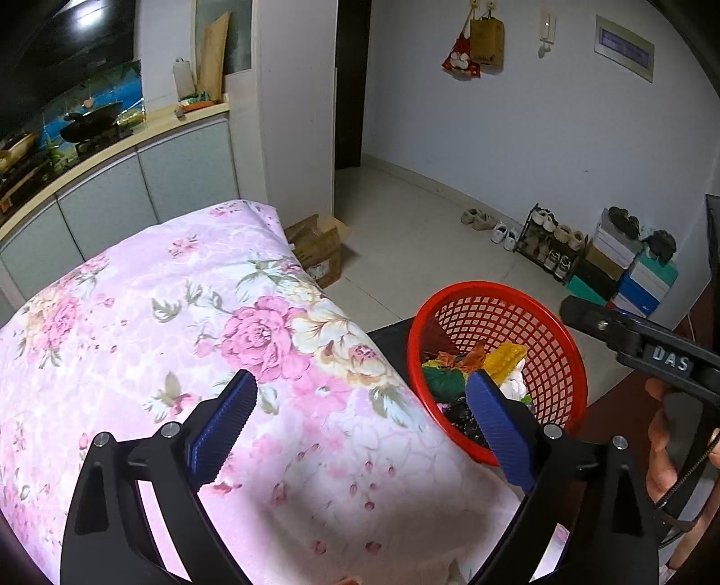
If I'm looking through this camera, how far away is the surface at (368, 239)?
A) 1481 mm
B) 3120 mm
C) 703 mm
A
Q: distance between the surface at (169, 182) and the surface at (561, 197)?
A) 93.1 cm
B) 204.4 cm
B
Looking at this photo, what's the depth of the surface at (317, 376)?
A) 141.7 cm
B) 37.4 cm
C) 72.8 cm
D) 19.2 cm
D
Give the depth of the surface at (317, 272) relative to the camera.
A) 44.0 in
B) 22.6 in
A
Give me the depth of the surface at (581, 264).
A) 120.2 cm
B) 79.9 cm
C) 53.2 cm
A
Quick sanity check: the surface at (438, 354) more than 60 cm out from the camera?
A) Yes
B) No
B
